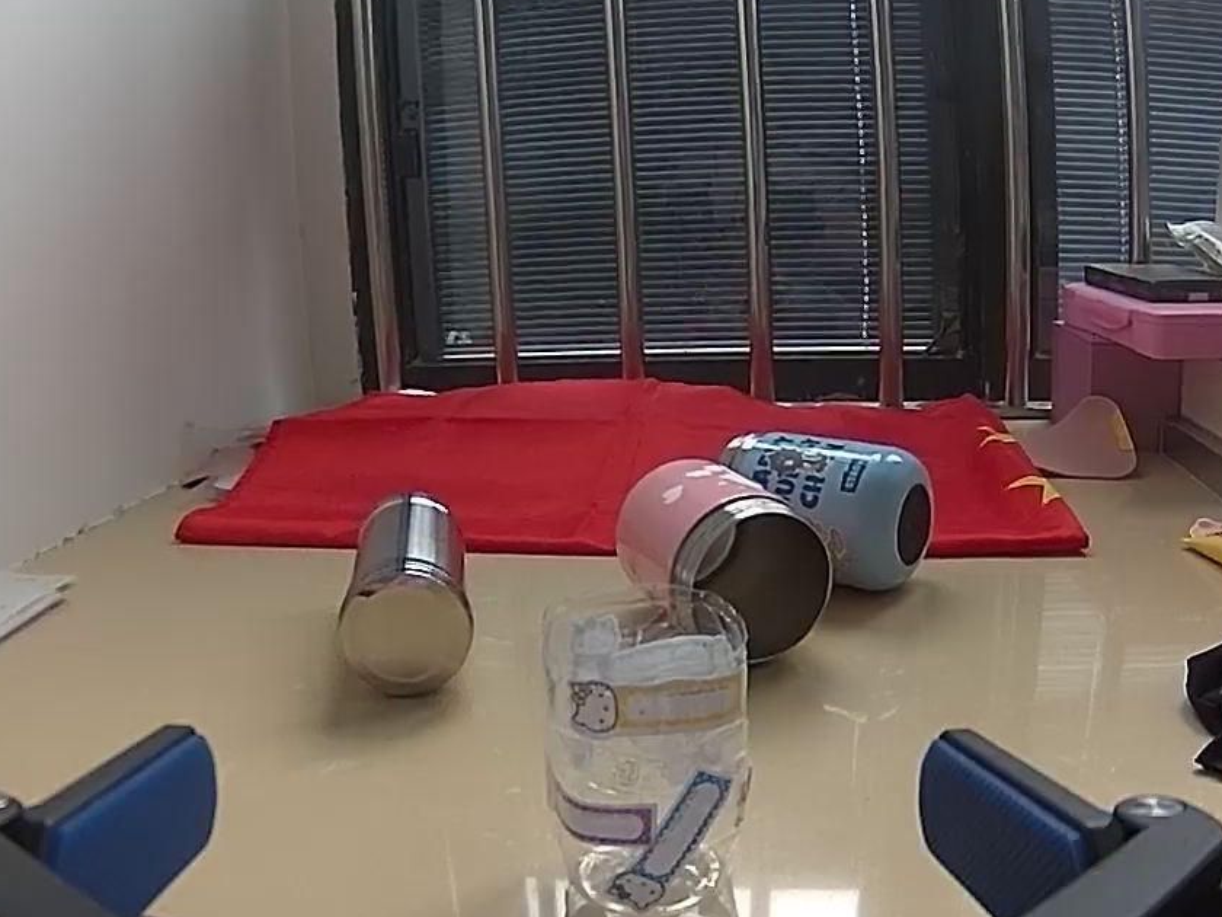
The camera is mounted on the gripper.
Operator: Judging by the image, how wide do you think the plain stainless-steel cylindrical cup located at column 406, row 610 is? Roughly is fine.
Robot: 59 millimeters
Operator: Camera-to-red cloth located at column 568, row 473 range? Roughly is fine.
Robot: 836 millimeters
